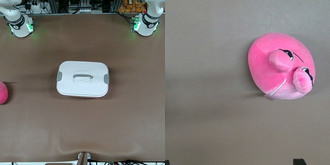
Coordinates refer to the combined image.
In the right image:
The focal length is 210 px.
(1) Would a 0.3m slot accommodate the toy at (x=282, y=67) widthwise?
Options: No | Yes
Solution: Yes
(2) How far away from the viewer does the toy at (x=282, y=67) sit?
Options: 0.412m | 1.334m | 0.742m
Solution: 0.412m
